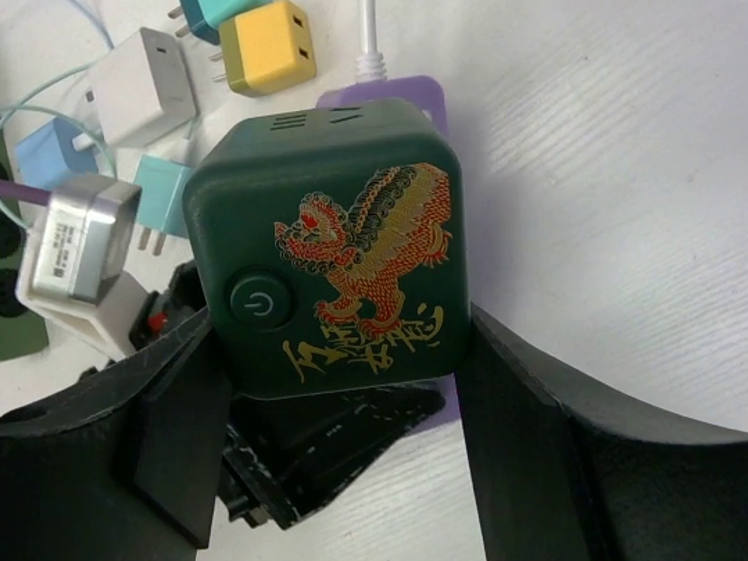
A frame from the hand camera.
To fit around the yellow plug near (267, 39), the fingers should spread five centimetres.
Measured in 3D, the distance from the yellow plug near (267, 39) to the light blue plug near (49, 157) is eighteen centimetres.
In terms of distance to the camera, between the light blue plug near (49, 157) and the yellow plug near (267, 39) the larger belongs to the light blue plug.
